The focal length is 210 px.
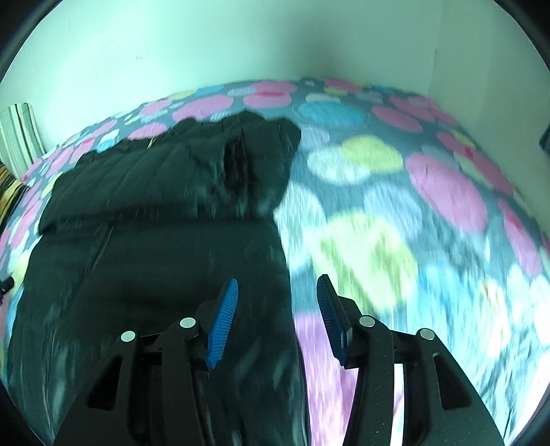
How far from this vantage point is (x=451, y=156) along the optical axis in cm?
30.1

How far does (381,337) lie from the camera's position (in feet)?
0.208

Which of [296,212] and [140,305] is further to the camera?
[296,212]

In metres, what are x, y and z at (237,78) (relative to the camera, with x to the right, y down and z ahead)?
(-0.139, -0.504, 0.557)

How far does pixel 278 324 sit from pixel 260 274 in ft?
0.124

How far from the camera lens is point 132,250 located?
15.9 centimetres

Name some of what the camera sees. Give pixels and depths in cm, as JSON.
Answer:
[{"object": "black quilted jacket", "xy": [148, 247], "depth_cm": 16.1}]

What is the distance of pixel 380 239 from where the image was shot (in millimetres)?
190

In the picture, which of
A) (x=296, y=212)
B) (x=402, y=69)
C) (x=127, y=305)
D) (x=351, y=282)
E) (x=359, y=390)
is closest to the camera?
(x=359, y=390)

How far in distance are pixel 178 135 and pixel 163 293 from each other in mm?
270

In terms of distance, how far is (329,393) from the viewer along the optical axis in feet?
0.357

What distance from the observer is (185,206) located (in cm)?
18.0

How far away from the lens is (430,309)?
0.446 ft

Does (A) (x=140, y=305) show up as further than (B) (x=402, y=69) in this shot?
No

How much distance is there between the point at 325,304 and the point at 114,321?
5.92 inches

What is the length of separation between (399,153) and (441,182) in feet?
0.272

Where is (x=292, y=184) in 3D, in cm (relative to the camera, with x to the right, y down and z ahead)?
(1.6, -5.4, 24.2)

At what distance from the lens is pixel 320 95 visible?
0.448 meters
